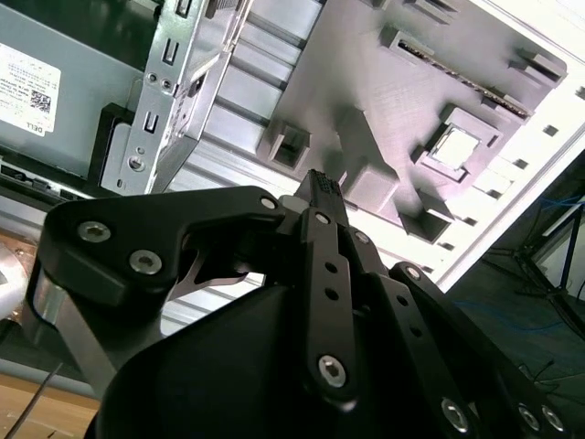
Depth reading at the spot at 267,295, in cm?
8.5
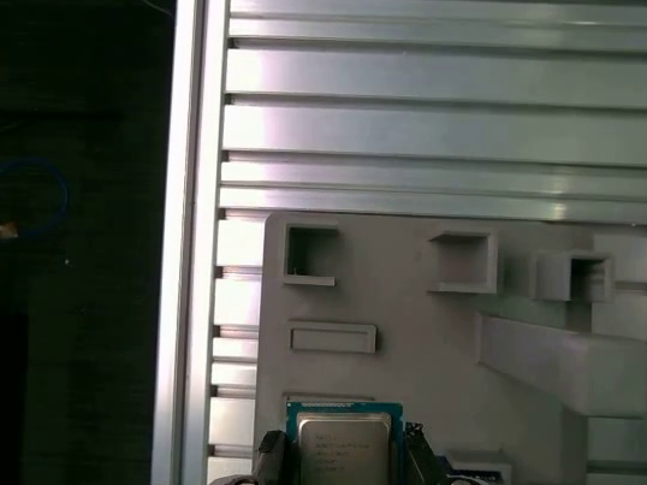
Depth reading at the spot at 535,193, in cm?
32.4
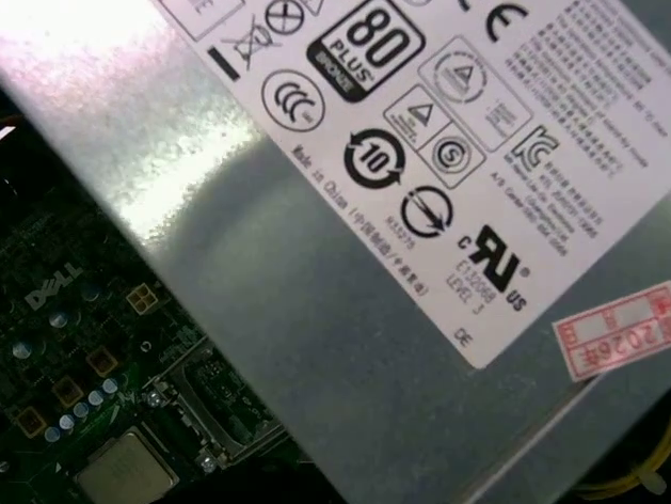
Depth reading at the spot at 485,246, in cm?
4.7
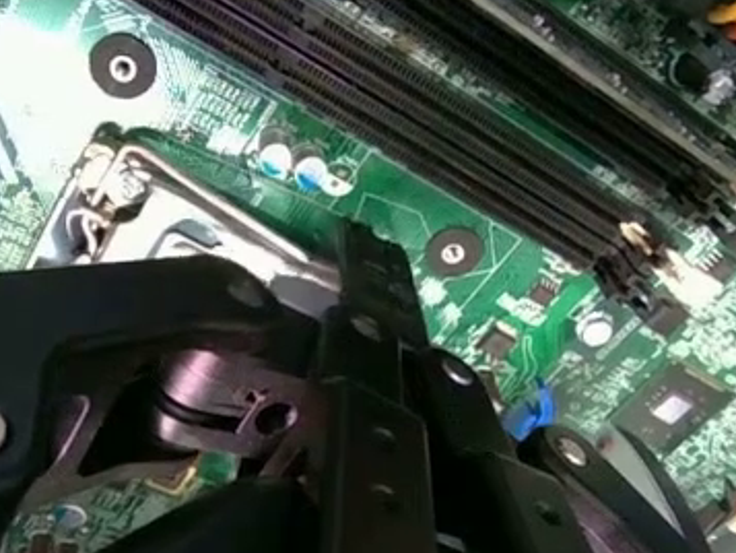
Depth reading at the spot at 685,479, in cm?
21.4
